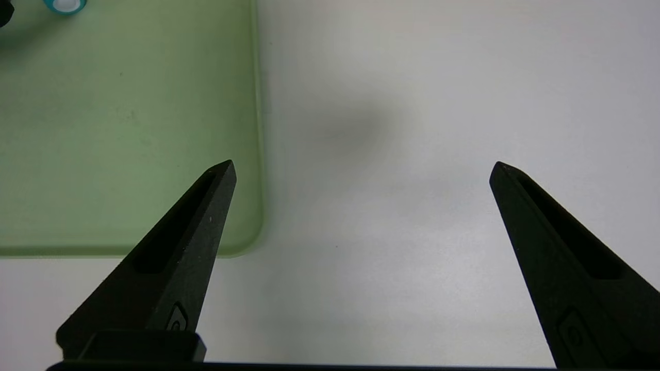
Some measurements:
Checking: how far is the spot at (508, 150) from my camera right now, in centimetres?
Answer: approx. 24.8 centimetres
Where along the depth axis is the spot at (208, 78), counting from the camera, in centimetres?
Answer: approx. 26.2 centimetres
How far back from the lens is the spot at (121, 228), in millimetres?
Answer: approx. 276 millimetres
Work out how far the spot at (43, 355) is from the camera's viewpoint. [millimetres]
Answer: approx. 290 millimetres
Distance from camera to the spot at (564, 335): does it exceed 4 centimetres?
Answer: yep
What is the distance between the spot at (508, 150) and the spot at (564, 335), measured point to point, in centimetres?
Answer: approx. 19.4 centimetres
